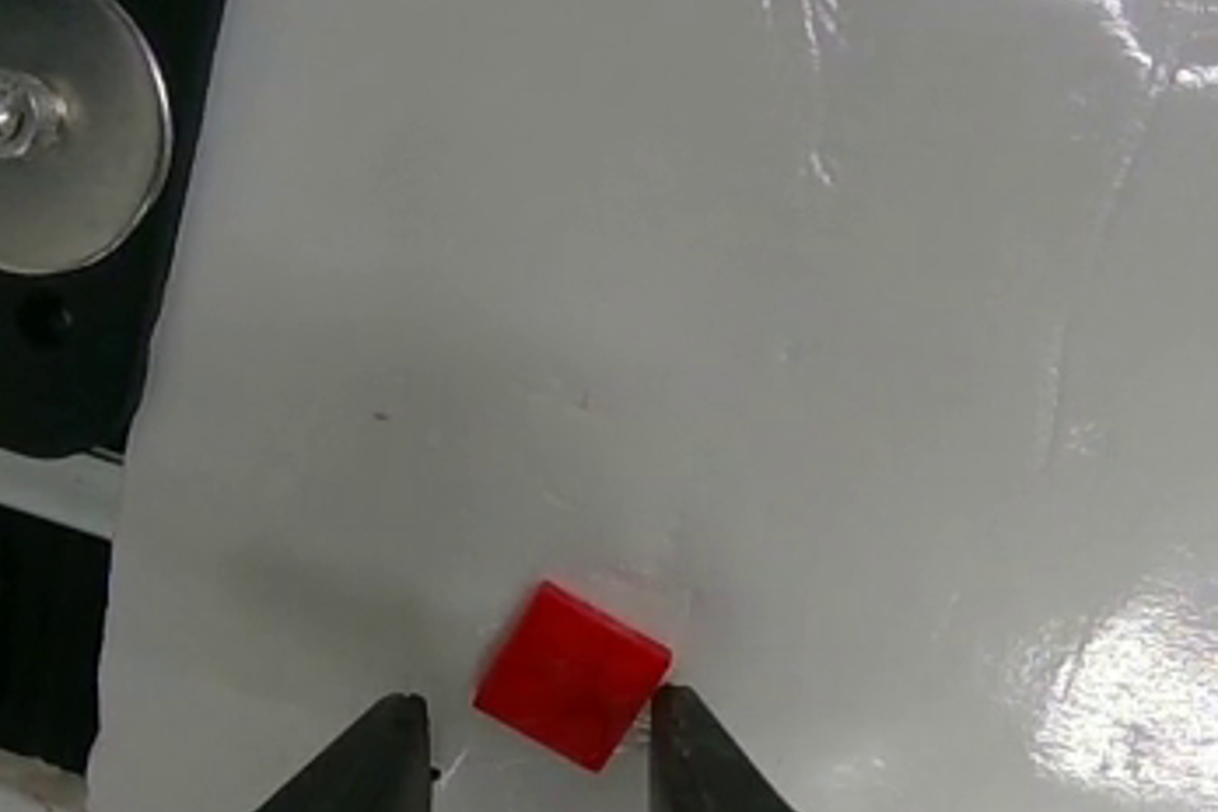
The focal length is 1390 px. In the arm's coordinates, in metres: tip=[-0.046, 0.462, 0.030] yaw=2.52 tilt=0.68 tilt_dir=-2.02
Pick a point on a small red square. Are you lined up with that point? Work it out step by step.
Small red square: at (575, 673)
Going straight down, the gripper lands at: (546, 707)
Offset right in the picture: about 0.003 m
Offset up in the picture: about 0.004 m
Picture right, in the arm's axes = (cos(yaw), sin(yaw)) = (cos(2.52), sin(2.52)) = (-0.813, 0.582)
Picture up, in the arm's axes = (-sin(yaw), cos(yaw)) = (-0.582, -0.813)
Move = offset right * picture right + offset up * picture up = 0.003 * (-0.813, 0.582) + 0.004 * (-0.582, -0.813) = (-0.005, -0.002) m
Target = tip + move = (-0.046, 0.462) + (-0.005, -0.002) = (-0.051, 0.460) m
Length of the move = sqrt((-0.005)^2 + (-0.002)^2) = 0.005 m
Lined up (within 0.02 m)? 0.005 < 0.02, so yes
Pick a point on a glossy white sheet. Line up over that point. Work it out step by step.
Glossy white sheet: at (1083, 302)
Going straight down, the gripper lands at: (546, 707)
Offset right in the picture: about 0.055 m
Offset up in the picture: about 0.044 m
Picture right, in the arm's axes = (cos(yaw), sin(yaw)) = (cos(2.52), sin(2.52)) = (-0.813, 0.582)
Picture up, in the arm's axes = (-sin(yaw), cos(yaw)) = (-0.582, -0.813)
Move = offset right * picture right + offset up * picture up = 0.055 * (-0.813, 0.582) + 0.044 * (-0.582, -0.813) = (-0.070, -0.004) m
Target = tip + move = (-0.046, 0.462) + (-0.070, -0.004) = (-0.116, 0.458) m
Length of the move = sqrt((-0.070)^2 + (-0.004)^2) = 0.070 m
Lined up before the move (within 0.02 m)? 0.070 >= 0.02, so no
